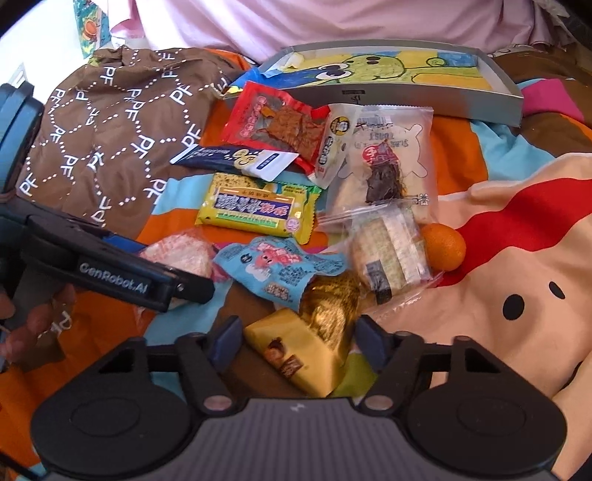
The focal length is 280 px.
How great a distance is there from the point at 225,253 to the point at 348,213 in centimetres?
9.9

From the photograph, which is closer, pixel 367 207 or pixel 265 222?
pixel 367 207

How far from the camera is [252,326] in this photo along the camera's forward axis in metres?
0.143

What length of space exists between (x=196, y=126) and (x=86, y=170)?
6.22 inches

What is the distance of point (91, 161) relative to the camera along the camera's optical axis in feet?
0.811

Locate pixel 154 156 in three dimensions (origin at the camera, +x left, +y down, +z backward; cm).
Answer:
(18.0, -12.6, -29.2)

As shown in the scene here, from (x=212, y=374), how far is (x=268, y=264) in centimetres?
11.4

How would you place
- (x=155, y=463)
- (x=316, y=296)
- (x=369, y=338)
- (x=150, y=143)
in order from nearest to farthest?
(x=155, y=463), (x=369, y=338), (x=316, y=296), (x=150, y=143)

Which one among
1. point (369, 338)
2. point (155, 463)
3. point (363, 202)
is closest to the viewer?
point (155, 463)

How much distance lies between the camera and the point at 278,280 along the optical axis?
0.165m

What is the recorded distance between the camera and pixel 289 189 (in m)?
0.238

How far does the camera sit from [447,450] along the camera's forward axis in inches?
1.46

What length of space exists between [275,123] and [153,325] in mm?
221

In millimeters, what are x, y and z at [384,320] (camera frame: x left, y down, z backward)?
(-49, 37, -150)

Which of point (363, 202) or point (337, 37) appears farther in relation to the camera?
point (337, 37)

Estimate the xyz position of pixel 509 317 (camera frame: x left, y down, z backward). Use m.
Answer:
(-0.114, 0.033, -0.113)

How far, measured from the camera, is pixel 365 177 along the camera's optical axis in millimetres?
205

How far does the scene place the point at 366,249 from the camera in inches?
6.03

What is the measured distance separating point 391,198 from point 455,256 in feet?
0.215

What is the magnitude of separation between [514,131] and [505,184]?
93 mm

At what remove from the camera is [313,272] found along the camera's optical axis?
15.6cm

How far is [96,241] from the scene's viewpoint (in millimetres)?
102

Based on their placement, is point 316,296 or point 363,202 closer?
point 316,296
